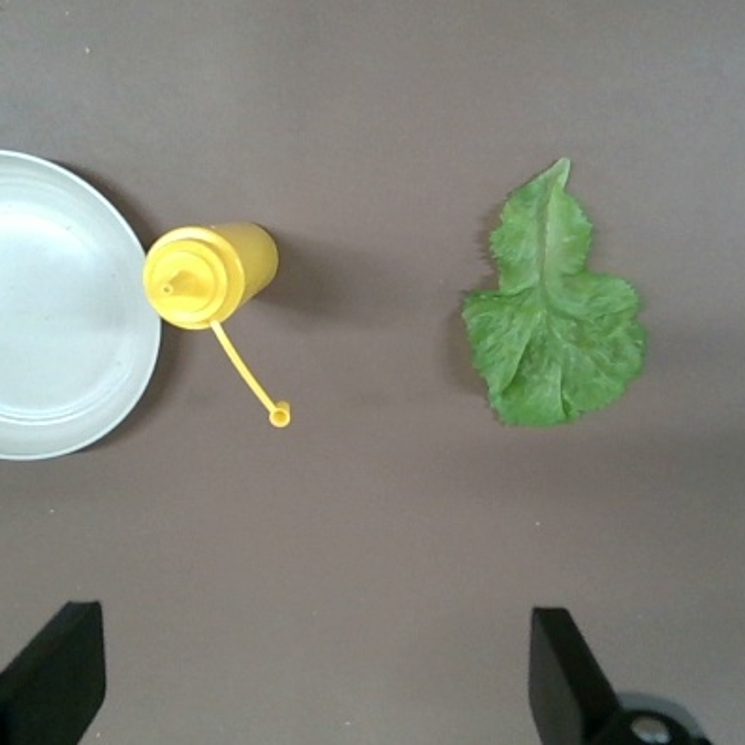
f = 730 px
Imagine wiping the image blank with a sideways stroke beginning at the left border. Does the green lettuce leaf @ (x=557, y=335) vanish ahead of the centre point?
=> no
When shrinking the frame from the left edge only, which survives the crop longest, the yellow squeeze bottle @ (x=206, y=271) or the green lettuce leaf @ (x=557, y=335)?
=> the green lettuce leaf
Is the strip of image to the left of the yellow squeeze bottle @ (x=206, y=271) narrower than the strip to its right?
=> yes
